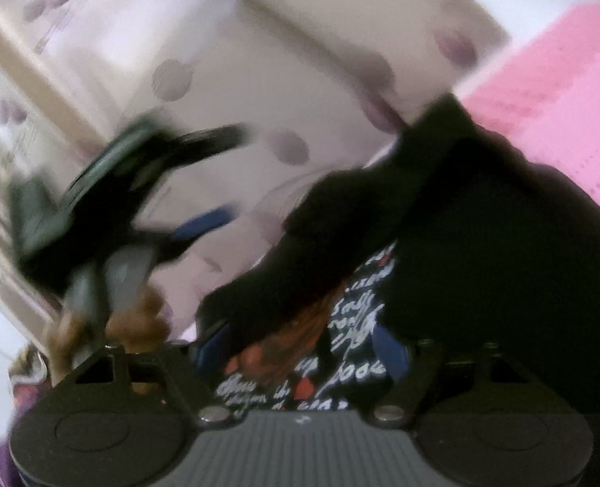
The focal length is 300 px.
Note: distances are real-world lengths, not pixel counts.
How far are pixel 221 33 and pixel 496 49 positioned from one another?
0.425 meters

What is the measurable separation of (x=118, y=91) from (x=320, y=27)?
14.05 inches

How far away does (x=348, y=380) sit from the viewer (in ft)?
0.460

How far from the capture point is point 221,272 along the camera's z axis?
60.5cm

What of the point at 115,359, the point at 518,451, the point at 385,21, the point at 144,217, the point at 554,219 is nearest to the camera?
the point at 518,451

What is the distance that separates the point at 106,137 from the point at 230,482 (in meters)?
0.591

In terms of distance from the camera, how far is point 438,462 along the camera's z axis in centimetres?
3.8

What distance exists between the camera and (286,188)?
501 mm

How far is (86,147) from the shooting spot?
41.9cm

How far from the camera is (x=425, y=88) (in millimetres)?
370

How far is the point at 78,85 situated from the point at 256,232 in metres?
0.469

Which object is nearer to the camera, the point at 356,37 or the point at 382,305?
the point at 382,305

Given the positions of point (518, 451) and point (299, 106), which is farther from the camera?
point (299, 106)

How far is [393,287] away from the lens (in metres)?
0.164

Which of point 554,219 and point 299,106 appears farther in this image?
point 299,106

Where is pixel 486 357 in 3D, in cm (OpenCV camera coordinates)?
(5.7, 3.4, 7.4)

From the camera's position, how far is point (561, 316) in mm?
73

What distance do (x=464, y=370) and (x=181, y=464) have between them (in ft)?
0.251

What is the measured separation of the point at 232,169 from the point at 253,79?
157mm

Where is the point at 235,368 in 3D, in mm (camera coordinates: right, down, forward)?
(-68, 128, 287)

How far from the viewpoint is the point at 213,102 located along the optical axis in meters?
0.432

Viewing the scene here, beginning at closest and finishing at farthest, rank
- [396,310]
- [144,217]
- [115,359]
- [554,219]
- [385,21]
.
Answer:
[115,359] → [554,219] → [396,310] → [385,21] → [144,217]

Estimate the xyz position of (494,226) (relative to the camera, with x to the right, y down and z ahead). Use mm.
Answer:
(98, -10, 129)
